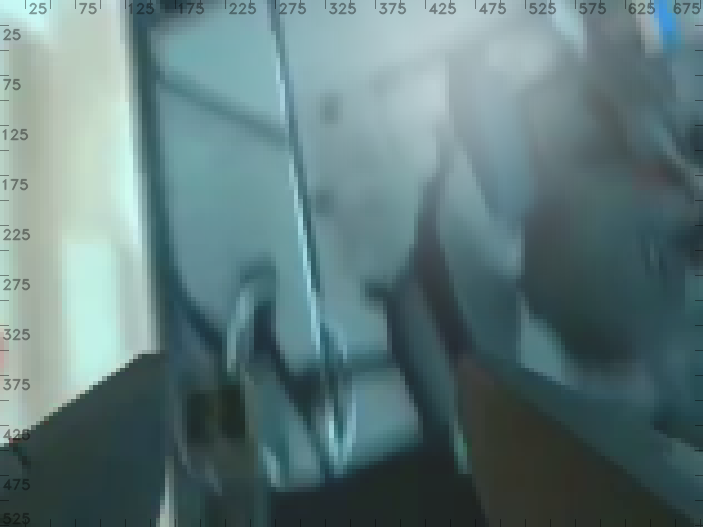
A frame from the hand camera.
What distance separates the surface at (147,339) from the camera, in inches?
Roughly 13.7 inches.
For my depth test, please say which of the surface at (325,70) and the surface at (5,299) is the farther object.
My answer is the surface at (325,70).
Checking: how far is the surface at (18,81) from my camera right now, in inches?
Close to 12.5 inches.
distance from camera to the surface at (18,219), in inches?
Its depth is about 11.7 inches.
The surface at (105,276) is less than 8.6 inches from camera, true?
No
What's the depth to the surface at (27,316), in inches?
Approximately 11.4 inches.
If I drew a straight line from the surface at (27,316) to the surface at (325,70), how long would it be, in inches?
Estimated: 105.0 inches.
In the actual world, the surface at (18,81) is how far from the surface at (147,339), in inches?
My estimate is 5.4 inches.
